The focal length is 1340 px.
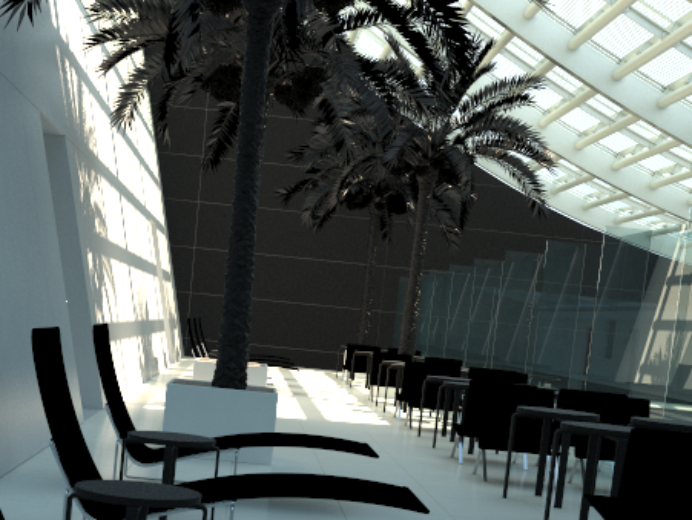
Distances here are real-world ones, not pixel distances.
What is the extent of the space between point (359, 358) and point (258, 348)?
763cm

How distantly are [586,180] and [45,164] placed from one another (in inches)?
844

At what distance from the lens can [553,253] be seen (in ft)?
58.5

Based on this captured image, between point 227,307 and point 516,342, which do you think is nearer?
point 227,307

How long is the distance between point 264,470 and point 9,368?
243 centimetres

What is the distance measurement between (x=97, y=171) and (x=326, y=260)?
17961 millimetres

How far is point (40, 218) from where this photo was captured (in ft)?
43.2

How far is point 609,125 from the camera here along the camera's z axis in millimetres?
28181

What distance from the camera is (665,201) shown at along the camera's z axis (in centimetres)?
3123

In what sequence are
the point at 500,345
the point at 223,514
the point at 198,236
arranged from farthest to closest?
the point at 198,236 → the point at 500,345 → the point at 223,514

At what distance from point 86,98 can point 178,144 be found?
17.6 meters

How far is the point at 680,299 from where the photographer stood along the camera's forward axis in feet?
39.8

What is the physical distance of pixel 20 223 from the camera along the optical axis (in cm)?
1190

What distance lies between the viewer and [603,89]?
82.0ft

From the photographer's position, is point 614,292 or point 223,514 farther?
point 614,292

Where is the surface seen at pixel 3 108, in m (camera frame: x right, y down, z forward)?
(-2.99, -1.31, 11.93)

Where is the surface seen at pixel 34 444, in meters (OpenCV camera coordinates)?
(-2.58, 1.50, 10.87)

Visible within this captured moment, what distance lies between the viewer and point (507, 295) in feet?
67.7

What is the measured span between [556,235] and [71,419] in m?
31.4

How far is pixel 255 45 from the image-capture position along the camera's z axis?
41.1ft

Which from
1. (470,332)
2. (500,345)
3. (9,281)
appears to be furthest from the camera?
(470,332)

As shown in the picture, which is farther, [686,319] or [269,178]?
[269,178]

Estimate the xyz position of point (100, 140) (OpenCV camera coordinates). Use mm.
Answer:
(-3734, -1787, 20715)
